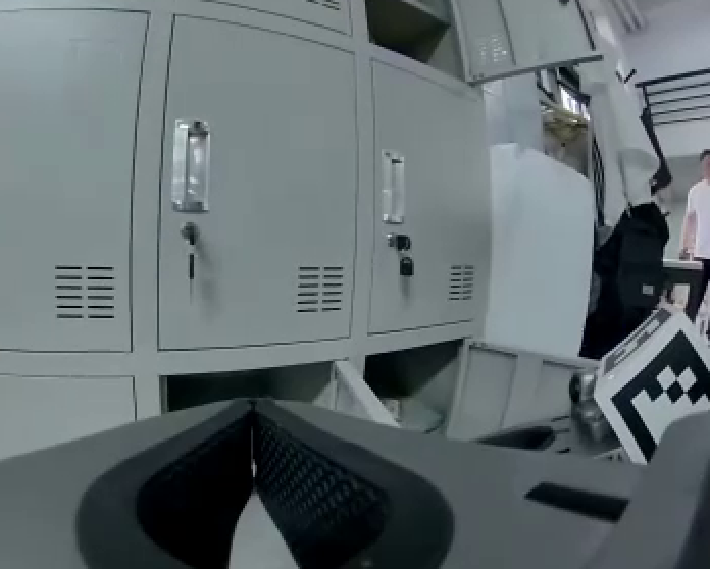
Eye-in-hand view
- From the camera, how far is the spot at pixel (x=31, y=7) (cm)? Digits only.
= 13.7
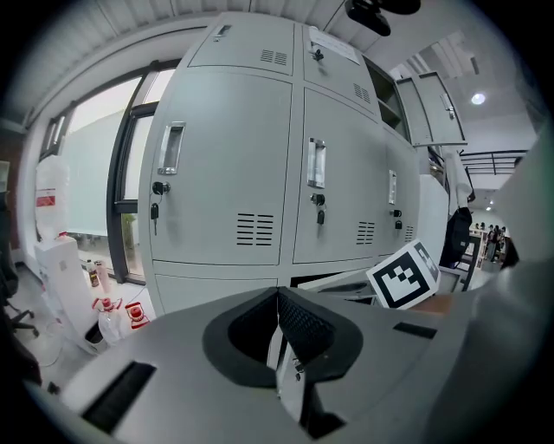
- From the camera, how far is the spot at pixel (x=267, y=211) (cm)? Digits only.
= 24.4
